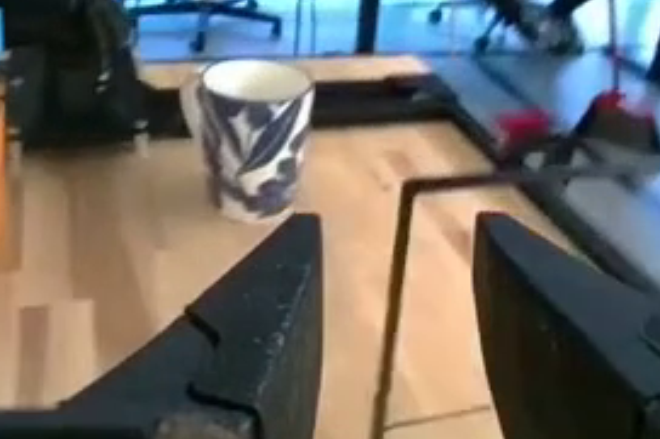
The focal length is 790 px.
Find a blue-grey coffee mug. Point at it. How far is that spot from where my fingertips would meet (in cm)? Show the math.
Where the fingertips would meet: at (406, 244), depth ≈ 10.9 cm
Blue-grey coffee mug: at (248, 98), depth ≈ 61.1 cm
Ahead = object depth - fingertip depth = 61.1 - 10.9 = 50.2 cm
Right of the fingertips ≈ -7.4 cm
Down from the fingertips ≈ -2.8 cm
Distance = √(ahead² + right² + down²) = √(50.2² + (-7.4)² + (-2.8)²) = 50.8 cm
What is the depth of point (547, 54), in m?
3.506
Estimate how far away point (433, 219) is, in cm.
64.0
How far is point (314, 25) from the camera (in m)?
3.478
